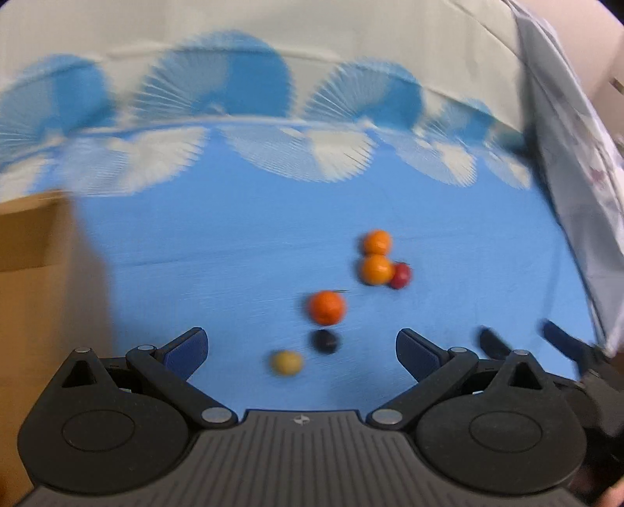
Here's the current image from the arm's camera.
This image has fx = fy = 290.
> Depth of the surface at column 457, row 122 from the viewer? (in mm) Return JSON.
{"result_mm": 579}
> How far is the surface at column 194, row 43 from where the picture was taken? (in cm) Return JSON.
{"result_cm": 31.5}
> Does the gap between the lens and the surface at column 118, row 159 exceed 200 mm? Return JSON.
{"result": true}
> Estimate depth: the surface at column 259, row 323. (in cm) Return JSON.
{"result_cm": 29.2}
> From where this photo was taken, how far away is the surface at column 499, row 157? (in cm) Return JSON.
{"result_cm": 65.5}
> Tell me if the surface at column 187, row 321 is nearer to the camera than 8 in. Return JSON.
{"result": false}
